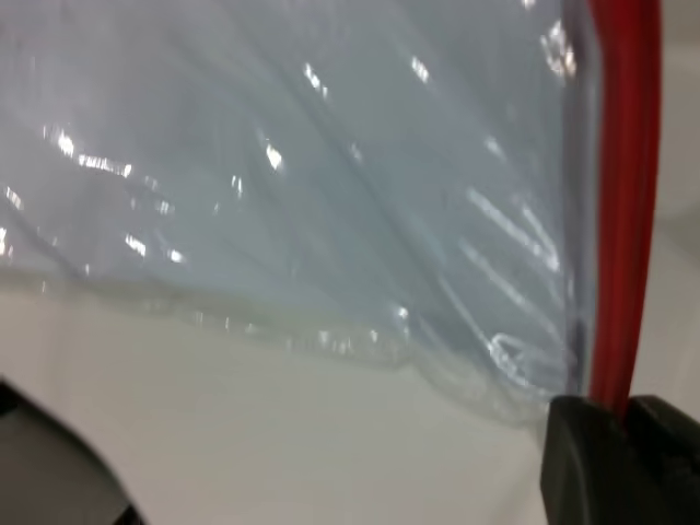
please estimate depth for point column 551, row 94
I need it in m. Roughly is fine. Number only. 0.16
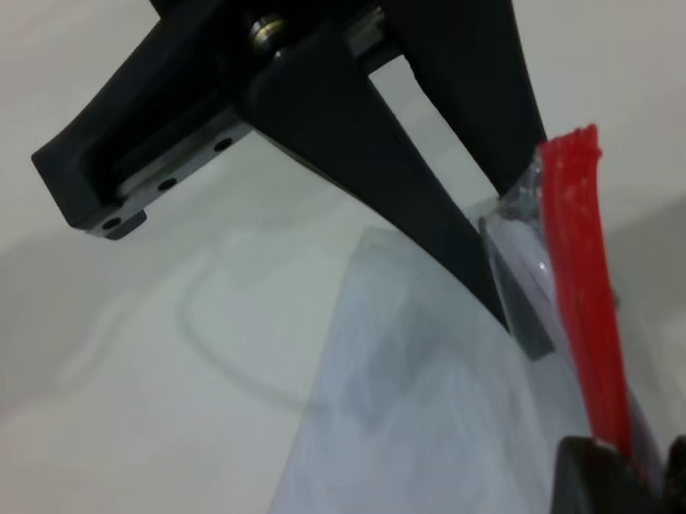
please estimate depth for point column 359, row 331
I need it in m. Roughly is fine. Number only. 0.33
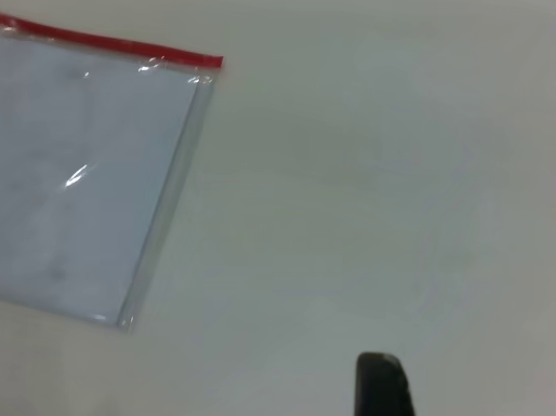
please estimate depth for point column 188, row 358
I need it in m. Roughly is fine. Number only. 0.48
